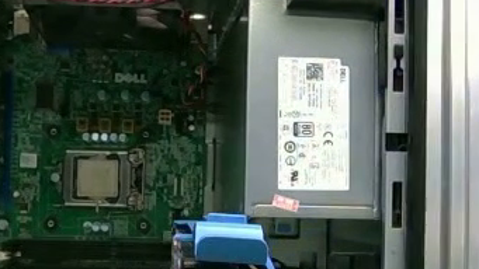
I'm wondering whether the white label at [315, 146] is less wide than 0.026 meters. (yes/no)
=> no
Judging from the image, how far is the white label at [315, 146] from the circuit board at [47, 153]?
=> 0.227 meters
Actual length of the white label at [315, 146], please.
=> 0.076 meters
